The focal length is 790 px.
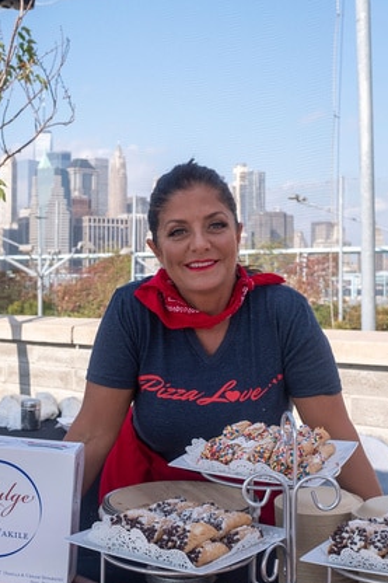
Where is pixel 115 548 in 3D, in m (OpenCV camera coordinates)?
(-0.10, 0.33, 1.01)

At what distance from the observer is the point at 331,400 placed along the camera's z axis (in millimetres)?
1660

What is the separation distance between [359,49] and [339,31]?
109cm

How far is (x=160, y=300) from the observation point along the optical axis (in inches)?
67.6

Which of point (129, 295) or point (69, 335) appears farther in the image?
point (69, 335)

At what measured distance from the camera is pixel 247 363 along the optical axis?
1.66 metres

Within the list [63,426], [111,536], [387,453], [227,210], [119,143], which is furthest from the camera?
[119,143]

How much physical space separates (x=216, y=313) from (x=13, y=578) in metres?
0.71

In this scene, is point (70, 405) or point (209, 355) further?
point (70, 405)

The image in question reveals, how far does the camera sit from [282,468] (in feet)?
3.70

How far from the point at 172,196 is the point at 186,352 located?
33 centimetres

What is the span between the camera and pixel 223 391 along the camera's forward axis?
1.62 metres

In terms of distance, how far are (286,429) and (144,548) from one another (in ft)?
0.96

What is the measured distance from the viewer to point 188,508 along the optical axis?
3.81 ft

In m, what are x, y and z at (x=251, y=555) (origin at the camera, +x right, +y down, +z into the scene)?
(0.07, 0.34, 1.02)

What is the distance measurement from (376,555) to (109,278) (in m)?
5.11

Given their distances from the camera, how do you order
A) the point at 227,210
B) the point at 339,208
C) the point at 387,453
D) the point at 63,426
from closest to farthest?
the point at 227,210
the point at 387,453
the point at 63,426
the point at 339,208

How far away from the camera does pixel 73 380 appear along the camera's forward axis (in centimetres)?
449

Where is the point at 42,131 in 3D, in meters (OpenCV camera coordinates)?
(-0.93, -0.98, 4.82)

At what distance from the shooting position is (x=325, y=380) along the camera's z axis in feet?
5.44

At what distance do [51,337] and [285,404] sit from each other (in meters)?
3.00

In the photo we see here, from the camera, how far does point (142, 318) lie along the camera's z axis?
171 centimetres

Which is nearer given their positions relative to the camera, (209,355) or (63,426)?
(209,355)
